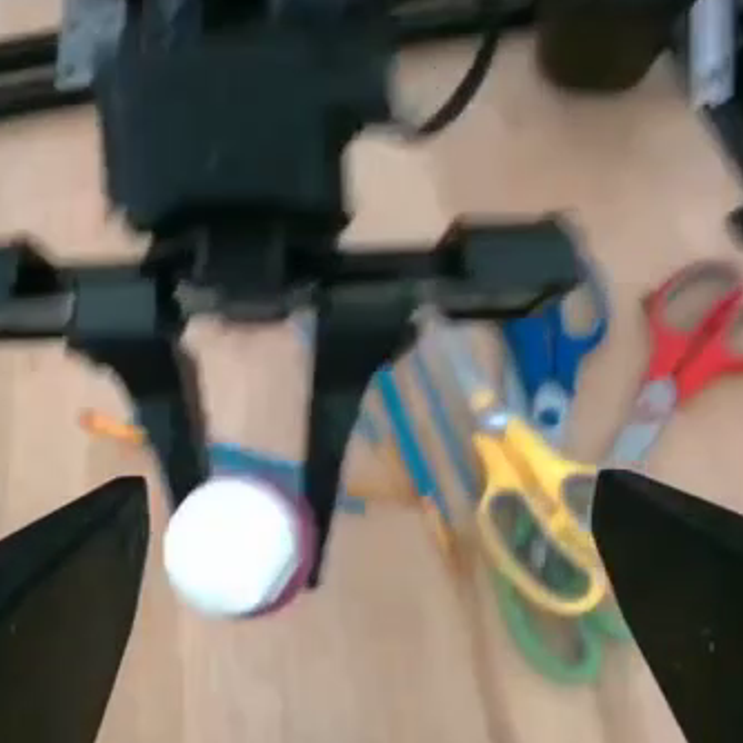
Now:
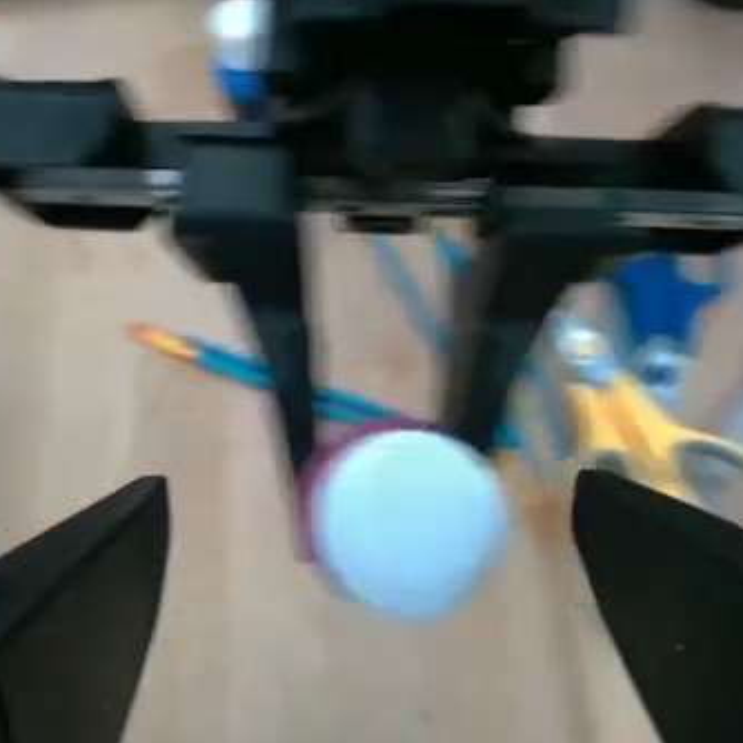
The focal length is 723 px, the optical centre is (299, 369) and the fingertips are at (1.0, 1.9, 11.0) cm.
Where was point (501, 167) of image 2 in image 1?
[327, 274]
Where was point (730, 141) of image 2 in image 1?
[474, 243]
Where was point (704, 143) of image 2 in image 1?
[462, 251]
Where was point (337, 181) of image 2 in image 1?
[193, 300]
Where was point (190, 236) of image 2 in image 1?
[85, 350]
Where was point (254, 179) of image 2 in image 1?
[131, 303]
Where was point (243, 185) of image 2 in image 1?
[121, 309]
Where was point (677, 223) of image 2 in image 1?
[470, 305]
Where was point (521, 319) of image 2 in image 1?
[343, 390]
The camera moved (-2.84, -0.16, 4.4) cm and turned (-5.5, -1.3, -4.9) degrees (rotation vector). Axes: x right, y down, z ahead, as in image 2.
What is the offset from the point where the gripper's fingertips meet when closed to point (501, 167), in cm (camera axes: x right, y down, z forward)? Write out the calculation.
In image 1: (327, 274)
Lens distortion: small
Without the rotation = (327, 274) rotated by (5.5, 1.3, 4.9) degrees = (355, 206)
Disparity in x = 355 - 501 = -146 px
Pixels from centre = 355 - 299 = 56 px
Depth = (focal length * move right - pixels from centre * move ahead) / disparity = (723 * (-2.84) - 56 * 4.4) / (-146) = (-2053.32 - 246.4) / (-146) = -2299.72 / (-146) = 15.8 cm
Right of the camera = (x - centre x) * depth / focal length = (501 - 299) * 15.8 / 723 = 4.4 cm
Down from the camera = (y - centre y) * depth / focal length = (167 - 369) * 15.8 / 723 = -4.4 cm
From the fingertips = (right, down, depth) - fingertips = (4.4, -4.4, 15.8) - (1.0, 1.9, 11.0) = (3.4, -6.3, 4.8) cm
Between the fingers? no
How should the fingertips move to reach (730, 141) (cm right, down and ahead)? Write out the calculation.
In image 1: (474, 243)
Lens distortion: small
Without the rotation = (474, 243) rotated by (5.5, 1.3, 4.9) degrees = (509, 186)
Disparity in x = 509 - 730 = -221 px
Pixels from centre = 509 - 299 = 210 px
Depth = (focal length * move right - pixels from centre * move ahead) / disparity = (723 * (-2.84) - 210 * 4.4) / (-221) = (-2053.32 - 924) / (-221) = -2977.32 / (-221) = 13.5 cm
Right of the camera = (x - centre x) * depth / focal length = (730 - 299) * 13.5 / 723 = 8.0 cm
Down from the camera = (y - centre y) * depth / focal length = (141 - 369) * 13.5 / 723 = -4.3 cm
From the fingertips = (right, down, depth) - fingertips = (8.0, -4.3, 13.5) - (1.0, 1.9, 11.0) = (7.0, -6.2, 2.5) cm
Between the fingers? no
